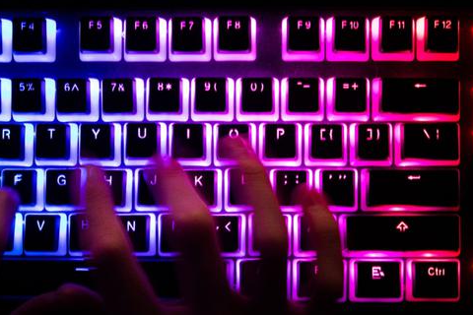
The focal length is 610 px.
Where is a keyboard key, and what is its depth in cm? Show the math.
Location: (402, 234)
Endpoints: (341, 232), (458, 235)
Span in the image = √((458 - 341)² + (235 - 232)²) = 117 px
Physical span ≈ 5.0 cm
Distance from the camera = focal length · physical span / span in the image = 610 · 5.0 / 117 = 26.1 cm
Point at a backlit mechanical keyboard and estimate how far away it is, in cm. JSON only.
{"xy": [294, 87], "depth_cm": 25.6}
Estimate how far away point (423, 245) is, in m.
0.258
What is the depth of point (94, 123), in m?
0.258
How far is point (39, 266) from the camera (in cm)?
25.7
